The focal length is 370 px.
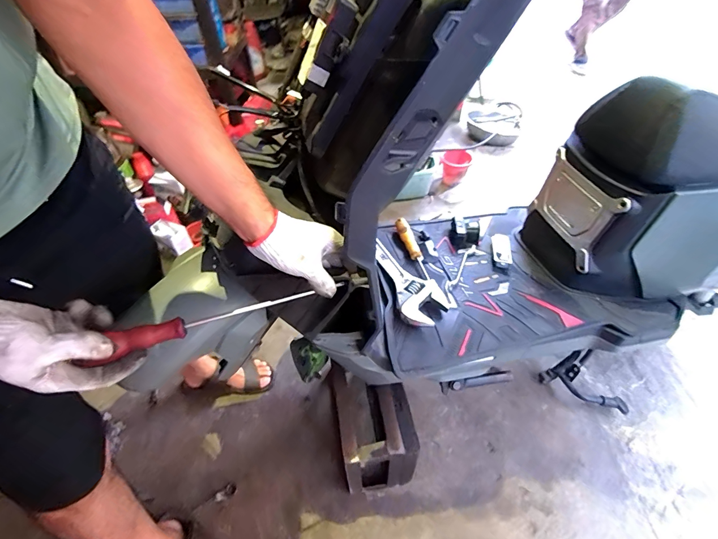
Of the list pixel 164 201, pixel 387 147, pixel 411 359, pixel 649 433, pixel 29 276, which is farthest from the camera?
pixel 164 201

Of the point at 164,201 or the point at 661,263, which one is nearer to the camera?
the point at 661,263

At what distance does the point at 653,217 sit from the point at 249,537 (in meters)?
1.097

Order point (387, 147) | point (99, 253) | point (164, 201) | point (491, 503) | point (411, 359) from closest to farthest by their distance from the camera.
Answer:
point (387, 147), point (99, 253), point (411, 359), point (491, 503), point (164, 201)

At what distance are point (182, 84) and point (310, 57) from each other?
5.27 inches

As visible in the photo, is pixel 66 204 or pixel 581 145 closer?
pixel 66 204

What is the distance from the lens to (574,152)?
772 mm

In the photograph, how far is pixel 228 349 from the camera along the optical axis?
0.603 m

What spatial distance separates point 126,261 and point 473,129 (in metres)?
2.168

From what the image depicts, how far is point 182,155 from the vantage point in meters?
0.348

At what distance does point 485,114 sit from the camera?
8.039ft

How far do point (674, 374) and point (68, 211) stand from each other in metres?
1.678

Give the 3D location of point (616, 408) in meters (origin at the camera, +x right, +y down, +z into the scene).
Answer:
(0.742, 0.401, 1.055)

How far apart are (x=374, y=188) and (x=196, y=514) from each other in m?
0.948

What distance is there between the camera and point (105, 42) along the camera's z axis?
0.952 ft

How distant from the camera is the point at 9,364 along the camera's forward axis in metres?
0.324

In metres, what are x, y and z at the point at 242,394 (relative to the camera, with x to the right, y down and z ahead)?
(-0.352, 0.378, 1.108)

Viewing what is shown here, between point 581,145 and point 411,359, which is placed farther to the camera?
point 581,145

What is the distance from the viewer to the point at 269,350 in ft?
4.083

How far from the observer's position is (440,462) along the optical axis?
0.971 metres

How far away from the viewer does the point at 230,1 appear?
2.099m

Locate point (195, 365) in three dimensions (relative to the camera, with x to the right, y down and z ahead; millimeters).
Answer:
(-464, 272, 1038)

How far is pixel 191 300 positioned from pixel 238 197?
0.235 meters
